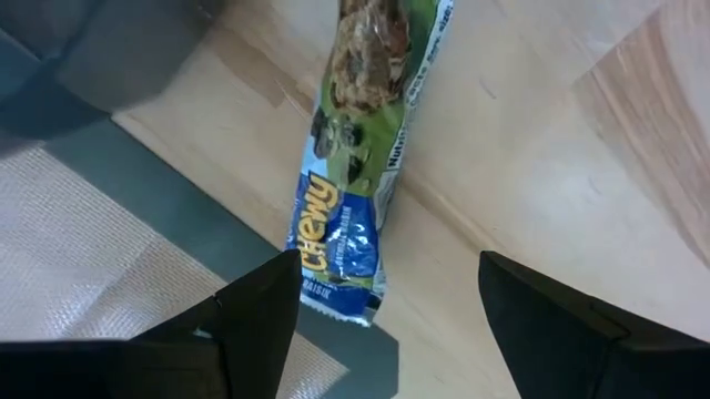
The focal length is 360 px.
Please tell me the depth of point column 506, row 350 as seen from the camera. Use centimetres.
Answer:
9.0
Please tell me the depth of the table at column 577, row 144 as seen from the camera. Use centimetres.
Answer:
12.0
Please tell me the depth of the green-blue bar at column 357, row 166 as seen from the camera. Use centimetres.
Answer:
10.1
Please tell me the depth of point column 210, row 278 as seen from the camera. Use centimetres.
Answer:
14.0
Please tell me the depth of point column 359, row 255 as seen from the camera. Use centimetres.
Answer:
11.4
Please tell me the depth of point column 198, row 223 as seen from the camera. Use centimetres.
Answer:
13.1
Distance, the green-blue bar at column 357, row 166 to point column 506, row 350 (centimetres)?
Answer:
6.1
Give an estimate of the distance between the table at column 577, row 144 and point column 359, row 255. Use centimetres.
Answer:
8.2
